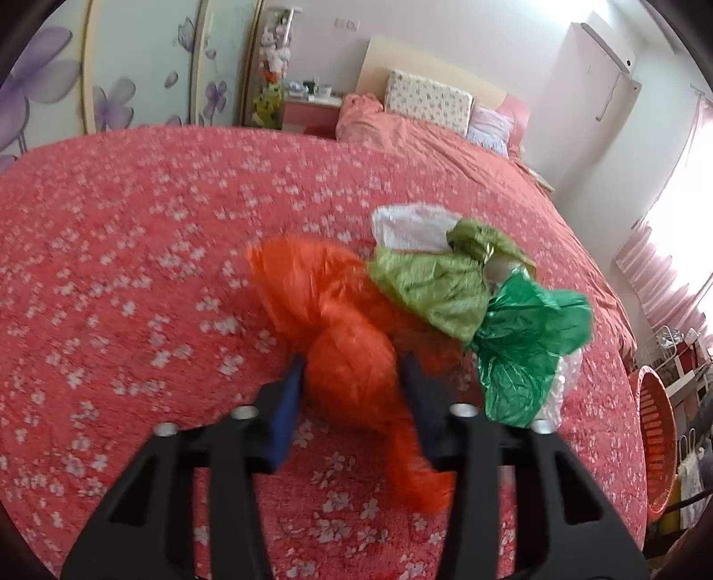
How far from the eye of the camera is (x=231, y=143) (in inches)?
10.84

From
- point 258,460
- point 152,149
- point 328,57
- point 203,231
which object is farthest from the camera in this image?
point 328,57

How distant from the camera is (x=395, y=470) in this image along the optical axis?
0.323ft

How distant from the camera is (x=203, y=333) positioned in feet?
0.422

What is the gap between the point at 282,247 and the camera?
138 mm

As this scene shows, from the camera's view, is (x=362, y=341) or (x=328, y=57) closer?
(x=362, y=341)

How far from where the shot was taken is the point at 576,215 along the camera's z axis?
2.214m

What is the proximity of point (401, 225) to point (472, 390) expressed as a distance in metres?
0.122

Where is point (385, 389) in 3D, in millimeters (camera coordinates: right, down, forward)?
(12, 39, 103)

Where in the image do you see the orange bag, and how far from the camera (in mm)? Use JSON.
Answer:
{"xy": [339, 330], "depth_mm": 113}

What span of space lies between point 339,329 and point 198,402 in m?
0.077

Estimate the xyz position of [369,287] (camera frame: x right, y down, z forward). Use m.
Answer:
(0.007, -0.002, 0.133)

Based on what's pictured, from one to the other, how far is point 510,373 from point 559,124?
302.5 centimetres

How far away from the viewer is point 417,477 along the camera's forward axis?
0.298ft

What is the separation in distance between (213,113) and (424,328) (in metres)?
1.947

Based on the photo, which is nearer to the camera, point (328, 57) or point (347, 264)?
point (347, 264)

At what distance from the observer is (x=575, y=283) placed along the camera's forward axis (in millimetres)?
288

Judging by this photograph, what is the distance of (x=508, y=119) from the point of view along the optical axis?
5.675 ft

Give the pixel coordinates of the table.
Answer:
(112, 277)
